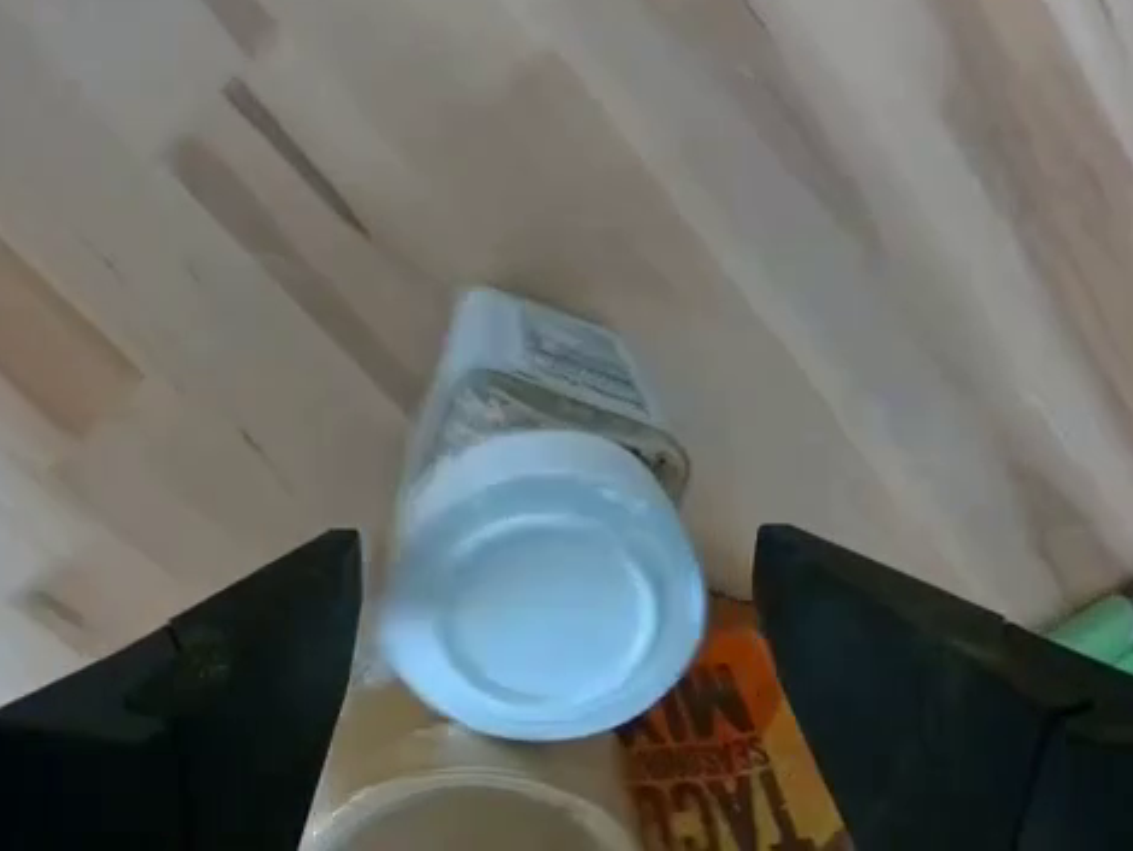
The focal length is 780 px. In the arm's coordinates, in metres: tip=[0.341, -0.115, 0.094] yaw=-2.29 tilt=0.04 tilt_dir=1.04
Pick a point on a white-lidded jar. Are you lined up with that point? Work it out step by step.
White-lidded jar: pixel (536, 584)
Where the gripper would land: (564, 560)
Gap right in the picture ≈ -0.003 m
Gap up in the picture ≈ 0.001 m
Picture right, in the arm's axes = (cos(yaw), sin(yaw)) = (cos(-2.29), sin(-2.29)) = (-0.659, -0.752)
Picture up, in the arm's axes = (-sin(yaw), cos(yaw)) = (0.752, -0.659)
Move = gap right * picture right + gap up * picture up = -0.003 * (-0.659, -0.752) + 0.001 * (0.752, -0.659) = (0.003, 0.002) m
Target = tip + move = (0.341, -0.115) + (0.003, 0.002) = (0.344, -0.113) m
Length of the move = sqrt(0.003^2 + 0.002^2) = 0.004 m
Lined up (within 0.02 m)? 0.004 < 0.02, so yes
